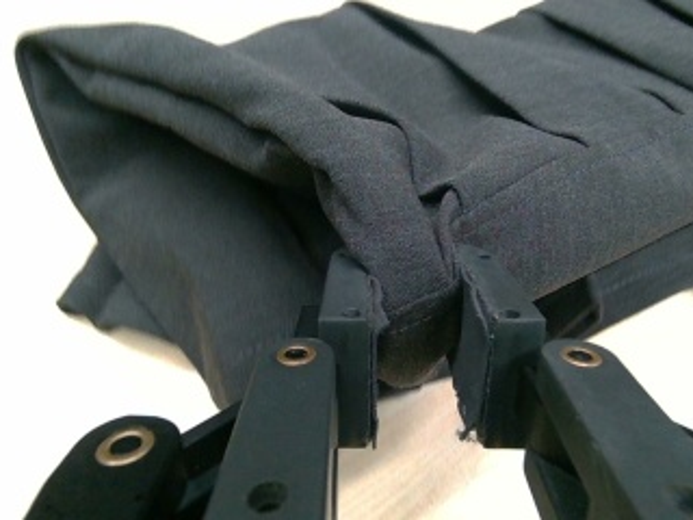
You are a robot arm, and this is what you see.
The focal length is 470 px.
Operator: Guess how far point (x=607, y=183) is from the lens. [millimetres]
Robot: Approximately 141 mm
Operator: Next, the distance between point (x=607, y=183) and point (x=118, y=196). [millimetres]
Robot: Approximately 174 mm
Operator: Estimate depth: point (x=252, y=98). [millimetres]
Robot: Approximately 115 mm
